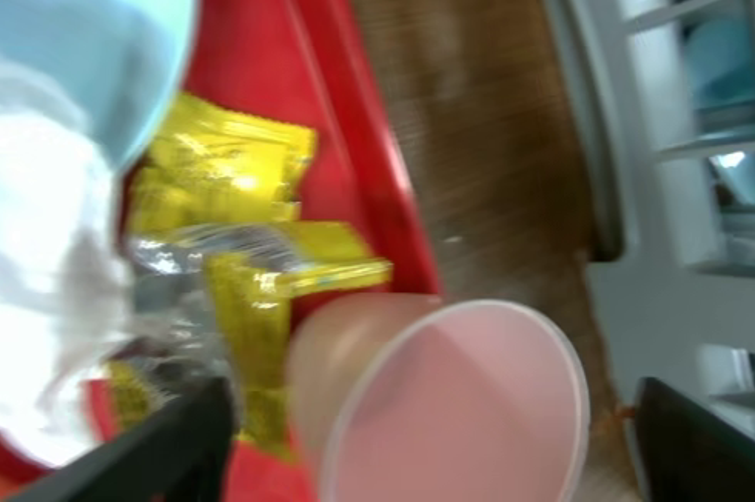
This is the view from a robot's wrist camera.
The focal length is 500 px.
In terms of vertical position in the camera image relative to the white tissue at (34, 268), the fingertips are further down.
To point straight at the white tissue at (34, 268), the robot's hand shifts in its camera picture up.
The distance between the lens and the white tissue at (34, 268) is 11.2 cm.
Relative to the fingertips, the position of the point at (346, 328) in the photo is higher.
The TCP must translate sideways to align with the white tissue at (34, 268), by 9.1 cm to the left.
